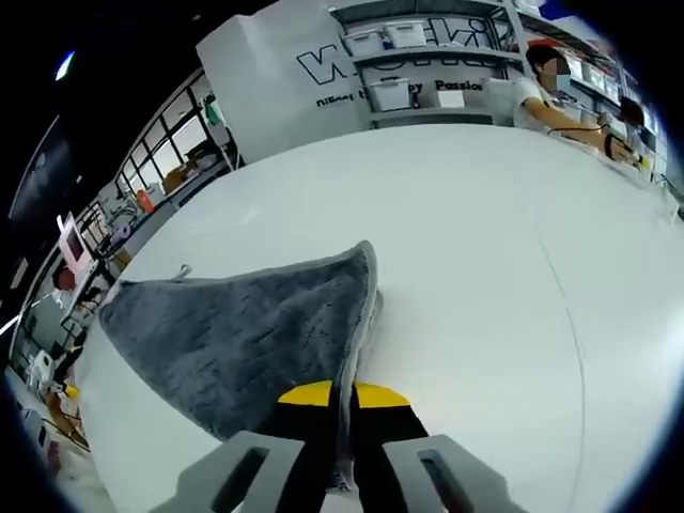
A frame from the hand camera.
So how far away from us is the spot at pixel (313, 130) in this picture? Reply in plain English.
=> Approximately 2.032 m.
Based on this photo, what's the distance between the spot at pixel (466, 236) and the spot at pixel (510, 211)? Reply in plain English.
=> Close to 0.086 m.
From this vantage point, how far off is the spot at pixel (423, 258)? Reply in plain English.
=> About 0.201 m.
